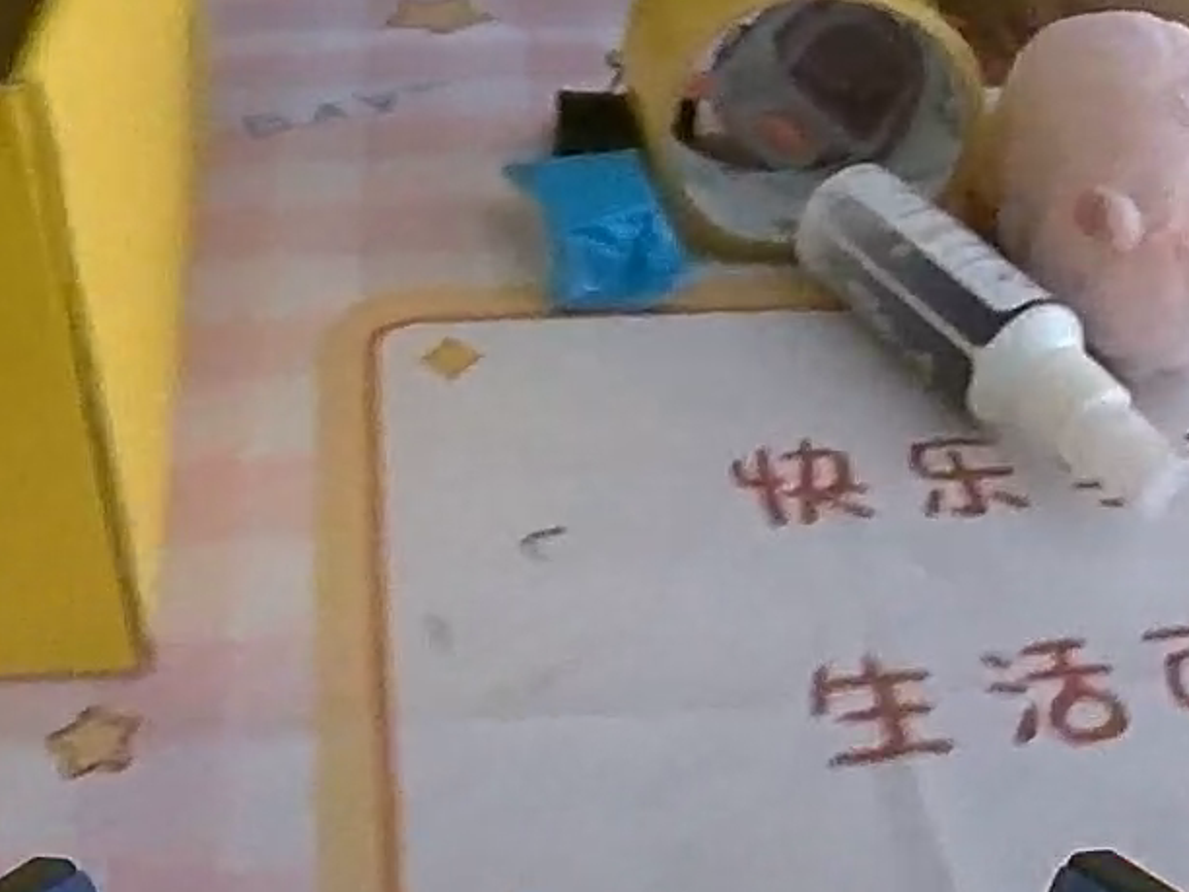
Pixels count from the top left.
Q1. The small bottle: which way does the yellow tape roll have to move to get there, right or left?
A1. Right

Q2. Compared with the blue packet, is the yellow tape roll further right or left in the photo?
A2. Right

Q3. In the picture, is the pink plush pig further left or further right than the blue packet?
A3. Right

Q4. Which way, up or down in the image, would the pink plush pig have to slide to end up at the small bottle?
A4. Down

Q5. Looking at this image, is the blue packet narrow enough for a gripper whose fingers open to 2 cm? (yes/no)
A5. No

